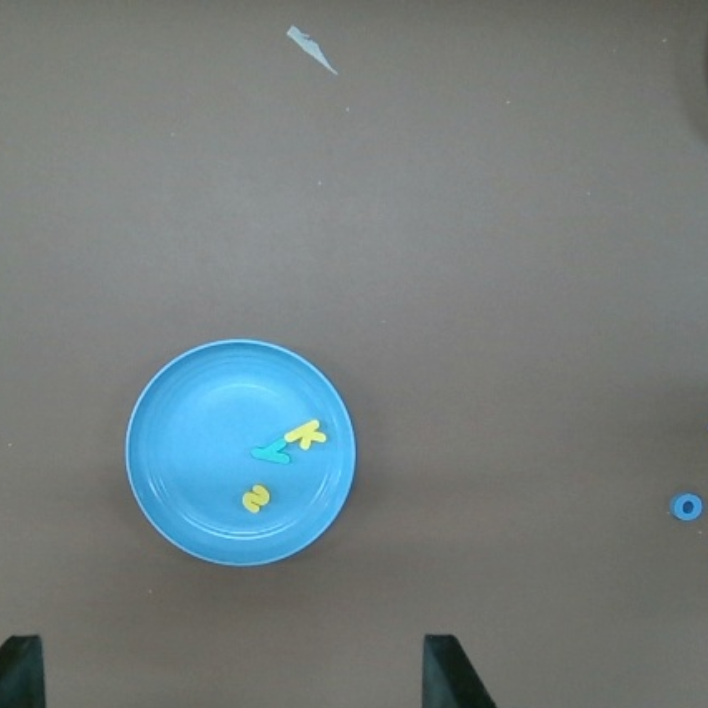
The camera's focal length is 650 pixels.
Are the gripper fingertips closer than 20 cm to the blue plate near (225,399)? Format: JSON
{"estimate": false}

